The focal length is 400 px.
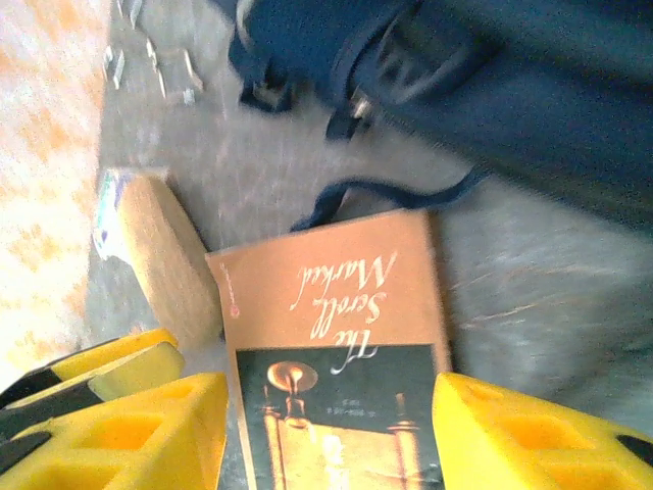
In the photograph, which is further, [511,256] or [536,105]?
[511,256]

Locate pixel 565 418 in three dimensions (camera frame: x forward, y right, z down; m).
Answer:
(0.069, 0.041, 0.031)

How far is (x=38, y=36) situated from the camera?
44.6 centimetres

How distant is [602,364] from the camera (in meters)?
0.151

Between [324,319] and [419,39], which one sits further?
[324,319]

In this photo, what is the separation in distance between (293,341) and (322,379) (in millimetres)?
27

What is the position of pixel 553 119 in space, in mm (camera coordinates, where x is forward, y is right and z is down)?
(110, 62, -34)

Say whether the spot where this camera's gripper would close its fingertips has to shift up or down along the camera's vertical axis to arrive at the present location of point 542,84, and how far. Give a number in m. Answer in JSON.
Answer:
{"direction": "up", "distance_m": 0.078}

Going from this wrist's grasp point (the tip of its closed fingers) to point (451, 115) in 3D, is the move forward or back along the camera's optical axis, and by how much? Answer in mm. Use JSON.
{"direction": "forward", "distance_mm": 33}

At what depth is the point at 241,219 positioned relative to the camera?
0.944 ft

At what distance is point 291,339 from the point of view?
23.0cm

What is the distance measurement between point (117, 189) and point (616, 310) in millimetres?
418

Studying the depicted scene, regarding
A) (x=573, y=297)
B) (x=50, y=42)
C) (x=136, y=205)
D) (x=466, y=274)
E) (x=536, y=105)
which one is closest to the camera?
(x=536, y=105)

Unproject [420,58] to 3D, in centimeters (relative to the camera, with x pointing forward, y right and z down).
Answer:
(12.8, 2.9, -5.9)

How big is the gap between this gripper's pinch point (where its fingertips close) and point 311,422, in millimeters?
147

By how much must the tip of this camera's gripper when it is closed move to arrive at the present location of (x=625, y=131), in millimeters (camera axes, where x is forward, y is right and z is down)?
(9, 76, -64)

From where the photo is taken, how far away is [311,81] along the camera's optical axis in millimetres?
166

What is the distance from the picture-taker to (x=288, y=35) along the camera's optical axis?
0.169m

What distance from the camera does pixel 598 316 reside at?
151mm

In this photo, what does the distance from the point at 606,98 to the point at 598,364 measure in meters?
0.103

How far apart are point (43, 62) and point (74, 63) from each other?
3.2 cm

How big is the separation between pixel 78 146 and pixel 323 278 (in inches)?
17.41

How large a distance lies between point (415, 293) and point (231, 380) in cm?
16.8

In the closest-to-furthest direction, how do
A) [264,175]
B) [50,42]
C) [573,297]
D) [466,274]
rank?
[573,297], [466,274], [264,175], [50,42]

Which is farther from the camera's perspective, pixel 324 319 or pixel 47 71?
pixel 47 71

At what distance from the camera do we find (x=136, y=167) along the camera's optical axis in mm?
393

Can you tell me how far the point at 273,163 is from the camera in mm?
266
